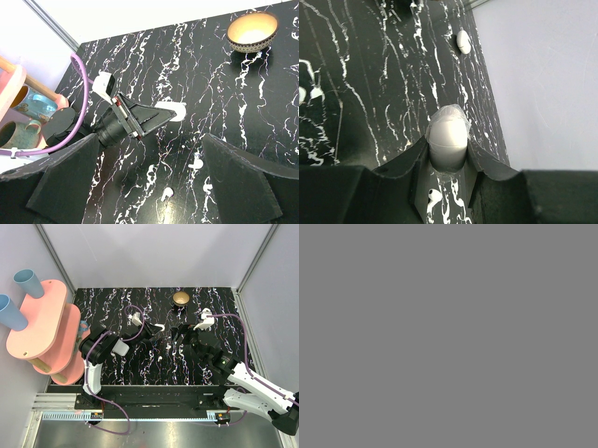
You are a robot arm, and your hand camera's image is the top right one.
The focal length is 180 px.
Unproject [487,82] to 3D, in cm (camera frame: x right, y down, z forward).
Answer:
(12.9, -10.3, 60.6)

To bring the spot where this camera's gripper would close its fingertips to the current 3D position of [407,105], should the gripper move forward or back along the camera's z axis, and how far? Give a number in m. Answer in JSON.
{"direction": "forward", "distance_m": 0.078}

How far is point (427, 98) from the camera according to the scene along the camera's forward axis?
0.269m

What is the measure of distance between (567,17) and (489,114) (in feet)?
1.321

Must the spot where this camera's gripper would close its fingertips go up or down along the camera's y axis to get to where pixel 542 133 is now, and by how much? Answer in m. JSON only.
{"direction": "down", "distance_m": 0.053}

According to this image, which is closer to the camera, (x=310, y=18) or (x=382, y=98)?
(x=310, y=18)

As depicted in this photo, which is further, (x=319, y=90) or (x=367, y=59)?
(x=367, y=59)

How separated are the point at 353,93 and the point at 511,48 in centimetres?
61.8

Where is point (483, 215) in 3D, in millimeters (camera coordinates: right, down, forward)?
(13, 40, 71)

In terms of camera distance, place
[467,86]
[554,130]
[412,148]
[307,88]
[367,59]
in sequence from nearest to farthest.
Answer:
[412,148] → [307,88] → [367,59] → [467,86] → [554,130]

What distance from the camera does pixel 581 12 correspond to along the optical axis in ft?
1.821

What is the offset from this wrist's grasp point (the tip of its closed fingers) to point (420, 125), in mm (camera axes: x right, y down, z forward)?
(-36, -4, 92)

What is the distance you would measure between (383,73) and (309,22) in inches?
2.98

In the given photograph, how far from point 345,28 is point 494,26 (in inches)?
24.11

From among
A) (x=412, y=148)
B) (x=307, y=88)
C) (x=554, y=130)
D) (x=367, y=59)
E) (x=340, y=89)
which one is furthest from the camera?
(x=554, y=130)

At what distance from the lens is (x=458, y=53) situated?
0.420m

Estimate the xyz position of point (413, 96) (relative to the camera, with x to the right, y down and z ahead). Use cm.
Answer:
(-4.7, -2.2, 24.1)

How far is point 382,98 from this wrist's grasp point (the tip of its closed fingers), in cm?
9.0

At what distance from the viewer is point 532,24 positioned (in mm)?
614

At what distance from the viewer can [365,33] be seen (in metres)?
0.191

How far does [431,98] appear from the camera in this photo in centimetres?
28.1

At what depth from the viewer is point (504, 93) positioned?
2.247 feet

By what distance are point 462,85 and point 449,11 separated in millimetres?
184

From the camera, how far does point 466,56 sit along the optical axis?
466 mm

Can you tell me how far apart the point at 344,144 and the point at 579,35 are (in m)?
0.703

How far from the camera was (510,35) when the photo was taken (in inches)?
25.54

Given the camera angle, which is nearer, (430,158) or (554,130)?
(430,158)
